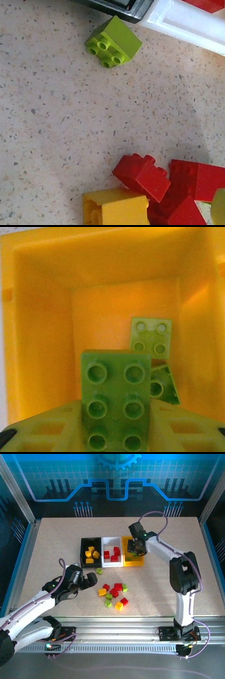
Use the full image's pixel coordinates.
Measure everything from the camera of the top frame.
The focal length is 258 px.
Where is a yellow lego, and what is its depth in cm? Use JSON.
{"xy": [116, 218], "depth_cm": 18.0}
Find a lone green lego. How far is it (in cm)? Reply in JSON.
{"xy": [113, 42], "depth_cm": 19.1}
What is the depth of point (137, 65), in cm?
23.8
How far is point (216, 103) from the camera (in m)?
0.28
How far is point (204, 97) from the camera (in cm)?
27.3
